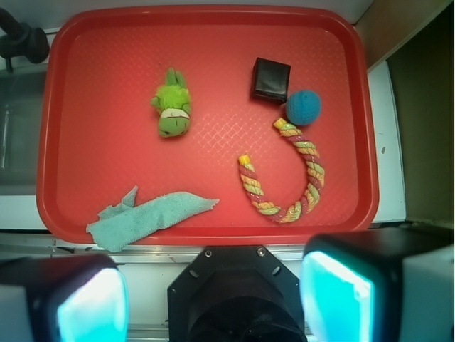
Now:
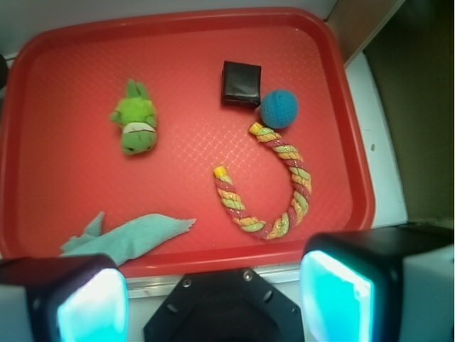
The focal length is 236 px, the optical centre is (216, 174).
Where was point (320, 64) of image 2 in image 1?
[344, 67]
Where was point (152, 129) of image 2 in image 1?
[187, 116]
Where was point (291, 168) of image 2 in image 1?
[308, 162]
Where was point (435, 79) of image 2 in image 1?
[447, 96]
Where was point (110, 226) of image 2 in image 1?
[143, 199]
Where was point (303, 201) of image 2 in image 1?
[315, 192]
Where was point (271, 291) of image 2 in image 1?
[279, 267]
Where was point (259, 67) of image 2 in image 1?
[289, 66]
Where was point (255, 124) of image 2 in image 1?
[280, 119]
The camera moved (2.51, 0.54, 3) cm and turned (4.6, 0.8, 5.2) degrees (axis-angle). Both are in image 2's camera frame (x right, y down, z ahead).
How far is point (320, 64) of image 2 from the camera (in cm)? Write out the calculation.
Match in image 1: (344, 67)
Lens distortion: too large to triangulate
Depth by eye ≈ 29.1 cm
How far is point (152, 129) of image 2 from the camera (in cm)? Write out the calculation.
Match in image 1: (187, 116)
Lens distortion: small
Corrected for the turn = (187, 116) rotated by (-4.6, -0.8, -5.2) degrees = (180, 139)
Disparity in x = 180 - 152 = 28 px
Pixels from centre = 180 - 216 = -36 px
Depth = (focal length × move right - pixels from centre × move ahead) / disparity = (236 × 2.51 - (-36) × 3) / 28 = (592.36 - (-108)) / 28 = 700.36 / 28 = 25.0 cm
